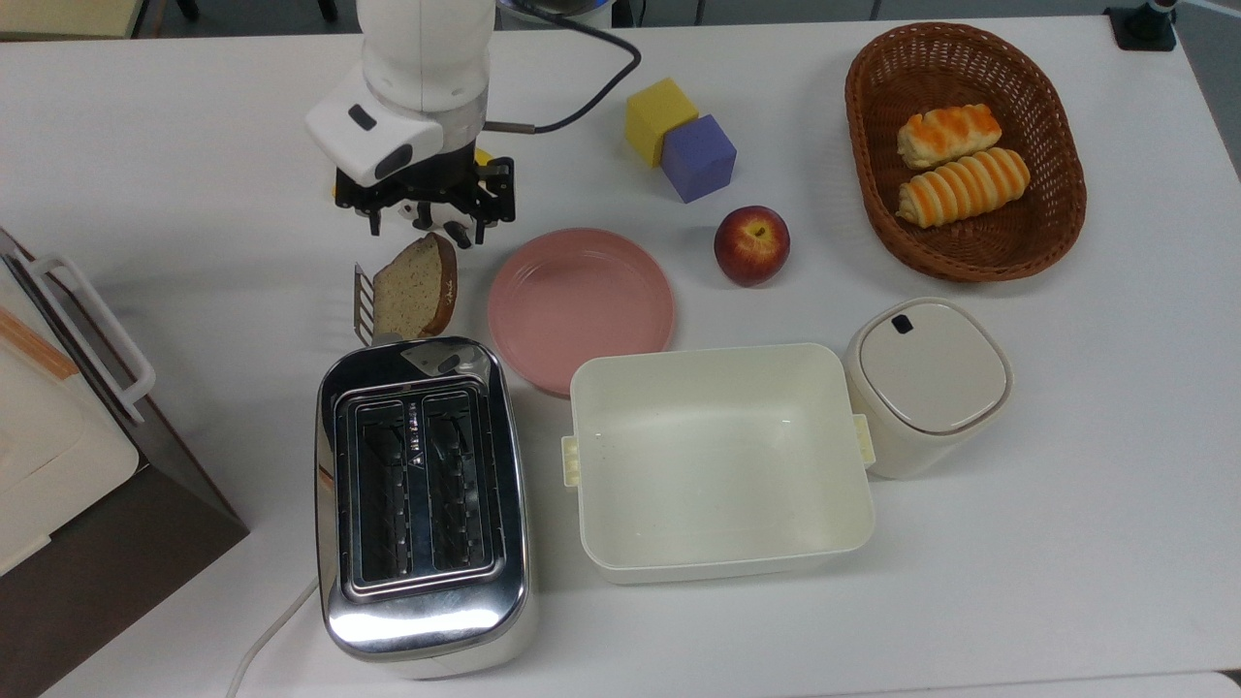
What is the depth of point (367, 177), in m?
0.597
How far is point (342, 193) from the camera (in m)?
0.726
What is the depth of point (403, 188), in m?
0.709
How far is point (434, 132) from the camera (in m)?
0.605
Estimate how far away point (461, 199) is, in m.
0.733
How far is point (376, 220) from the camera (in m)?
0.771
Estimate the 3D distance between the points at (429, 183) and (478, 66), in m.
0.121
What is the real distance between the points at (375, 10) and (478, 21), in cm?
6.2
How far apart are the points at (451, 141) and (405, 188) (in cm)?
10.0
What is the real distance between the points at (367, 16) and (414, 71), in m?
0.042
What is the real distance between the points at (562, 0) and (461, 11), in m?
0.116
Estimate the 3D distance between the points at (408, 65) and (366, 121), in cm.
6.3
